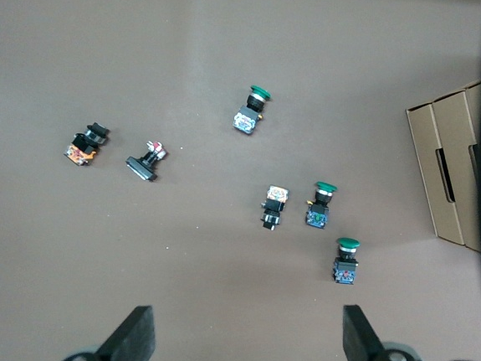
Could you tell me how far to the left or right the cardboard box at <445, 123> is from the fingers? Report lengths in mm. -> 275 millimetres to the right
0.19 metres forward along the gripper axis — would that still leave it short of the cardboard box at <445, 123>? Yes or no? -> yes
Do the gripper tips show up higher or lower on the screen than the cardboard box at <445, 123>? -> lower
